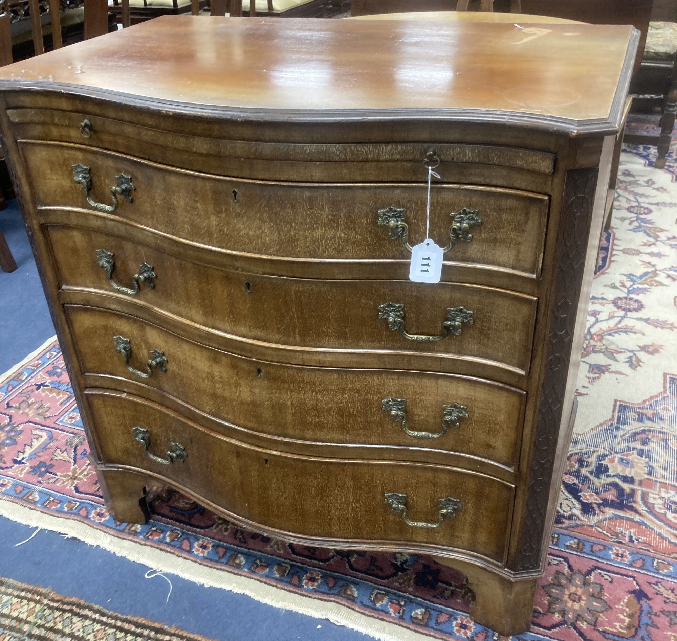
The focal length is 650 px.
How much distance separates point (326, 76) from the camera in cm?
103

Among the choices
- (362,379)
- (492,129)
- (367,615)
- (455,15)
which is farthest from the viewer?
(455,15)

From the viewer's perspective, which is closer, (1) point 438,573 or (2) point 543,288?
(2) point 543,288

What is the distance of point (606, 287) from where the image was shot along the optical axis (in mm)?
2420

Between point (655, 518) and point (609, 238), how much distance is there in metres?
1.53

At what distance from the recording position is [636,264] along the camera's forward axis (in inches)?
101

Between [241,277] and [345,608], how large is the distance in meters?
0.74

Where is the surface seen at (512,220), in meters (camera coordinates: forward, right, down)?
(0.90, 0.24, -0.14)

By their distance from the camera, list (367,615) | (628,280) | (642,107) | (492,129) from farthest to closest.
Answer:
(642,107), (628,280), (367,615), (492,129)

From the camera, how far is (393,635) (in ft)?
4.22

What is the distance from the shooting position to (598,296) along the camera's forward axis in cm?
238

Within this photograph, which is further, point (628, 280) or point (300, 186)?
point (628, 280)

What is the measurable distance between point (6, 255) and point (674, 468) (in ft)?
8.08

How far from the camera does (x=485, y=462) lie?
1.11 m

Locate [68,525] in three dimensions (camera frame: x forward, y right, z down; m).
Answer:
(1.56, -0.65, 0.49)

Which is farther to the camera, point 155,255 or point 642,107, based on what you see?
point 642,107

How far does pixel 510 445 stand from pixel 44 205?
3.07 ft

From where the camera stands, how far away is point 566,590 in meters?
1.36

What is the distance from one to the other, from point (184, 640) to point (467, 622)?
0.57 meters

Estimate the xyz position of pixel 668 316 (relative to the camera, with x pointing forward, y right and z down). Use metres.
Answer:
(2.25, 1.14, -0.01)

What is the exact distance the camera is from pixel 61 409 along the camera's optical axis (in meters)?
1.94

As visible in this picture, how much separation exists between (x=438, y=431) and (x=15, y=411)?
1386 millimetres

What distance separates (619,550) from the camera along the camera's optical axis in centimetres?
144
